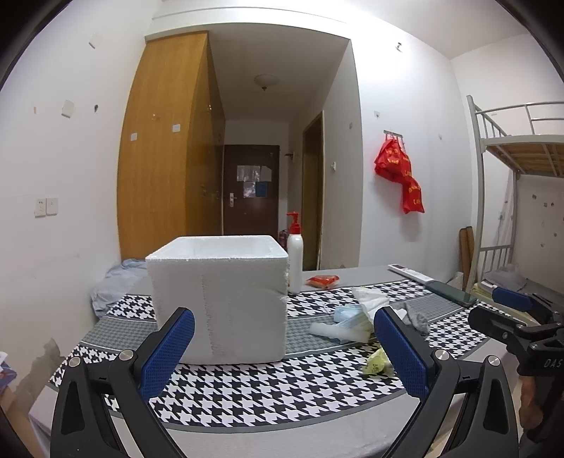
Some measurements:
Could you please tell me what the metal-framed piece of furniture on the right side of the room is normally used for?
It looks like a bunk bed, which is normally used for sleeping.
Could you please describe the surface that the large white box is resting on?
It is resting on a table covered with a black and white houndstooth-patterned cloth or mat with grey bands.
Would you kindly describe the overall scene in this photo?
The photo shows a room with white walls, a tall wooden panel or cabinet and a dark door in the background. In front is a table with a patterned covering, holding a large white box, a white bottle with a red pump top and some crumpled items. Dark gripper fingers with blue pads are visible at the edges, and a bunk bed frame stands on the right.
camera-to-surface at (219, 93) minus camera-to-surface at (344, 246), in meters?
0.5 m
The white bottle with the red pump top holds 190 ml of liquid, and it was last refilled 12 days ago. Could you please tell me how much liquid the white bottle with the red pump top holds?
It holds 190 ml.
